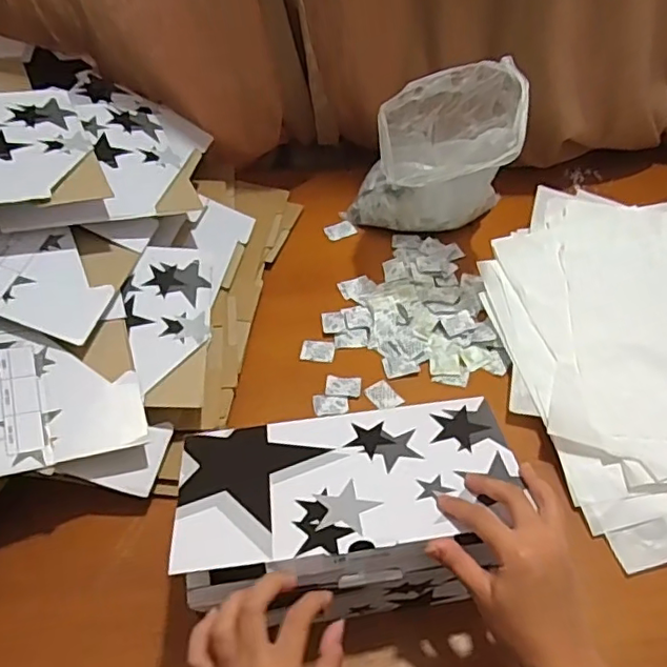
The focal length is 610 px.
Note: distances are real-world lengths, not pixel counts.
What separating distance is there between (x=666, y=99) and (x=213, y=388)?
2.474 ft

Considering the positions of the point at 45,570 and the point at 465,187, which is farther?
the point at 465,187

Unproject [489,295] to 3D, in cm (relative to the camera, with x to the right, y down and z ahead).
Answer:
(19.0, -4.7, 73.6)

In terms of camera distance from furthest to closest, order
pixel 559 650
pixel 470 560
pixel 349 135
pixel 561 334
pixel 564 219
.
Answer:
pixel 349 135, pixel 564 219, pixel 561 334, pixel 470 560, pixel 559 650

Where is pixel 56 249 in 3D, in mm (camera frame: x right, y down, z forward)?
(-297, -90, 649)

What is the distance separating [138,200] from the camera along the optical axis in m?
0.69

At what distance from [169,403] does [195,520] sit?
166mm

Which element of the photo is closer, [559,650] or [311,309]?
[559,650]

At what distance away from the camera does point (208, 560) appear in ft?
1.45

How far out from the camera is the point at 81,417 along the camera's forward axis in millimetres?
578

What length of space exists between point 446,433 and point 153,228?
0.43 meters

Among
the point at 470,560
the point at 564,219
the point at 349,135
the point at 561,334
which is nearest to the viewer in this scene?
the point at 470,560

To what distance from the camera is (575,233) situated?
78.2 cm

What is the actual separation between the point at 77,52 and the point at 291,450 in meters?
0.65

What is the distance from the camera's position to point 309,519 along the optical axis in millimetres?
469

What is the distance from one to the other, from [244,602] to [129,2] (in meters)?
0.69

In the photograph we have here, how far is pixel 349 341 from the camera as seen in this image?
0.74 meters

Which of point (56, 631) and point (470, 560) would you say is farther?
point (56, 631)

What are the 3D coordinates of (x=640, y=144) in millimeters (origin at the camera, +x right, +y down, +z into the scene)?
(456, -281, 900)

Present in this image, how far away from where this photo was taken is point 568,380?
66.6cm

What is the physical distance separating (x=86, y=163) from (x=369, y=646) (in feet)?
1.83

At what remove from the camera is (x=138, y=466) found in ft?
1.96

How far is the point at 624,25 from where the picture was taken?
750 millimetres
